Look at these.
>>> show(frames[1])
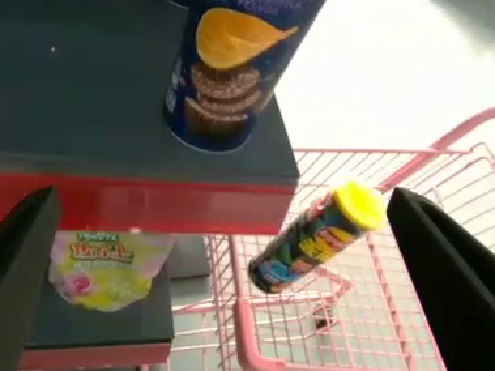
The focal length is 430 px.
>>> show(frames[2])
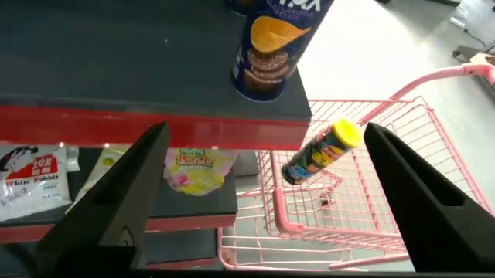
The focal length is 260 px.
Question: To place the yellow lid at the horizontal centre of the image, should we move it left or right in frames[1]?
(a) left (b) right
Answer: a

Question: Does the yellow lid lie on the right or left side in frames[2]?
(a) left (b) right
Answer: b

